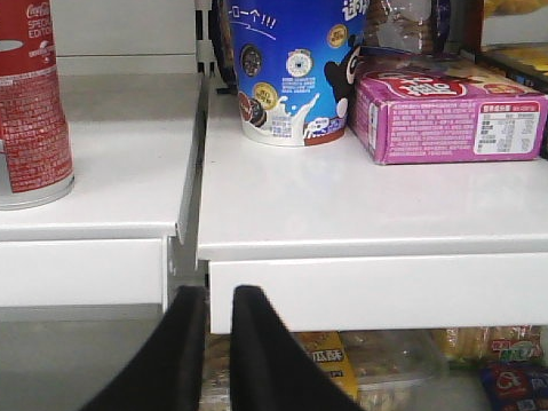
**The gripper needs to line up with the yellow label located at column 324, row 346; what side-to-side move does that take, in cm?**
right: 9.7 cm

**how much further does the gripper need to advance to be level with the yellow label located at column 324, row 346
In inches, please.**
~12.7 in

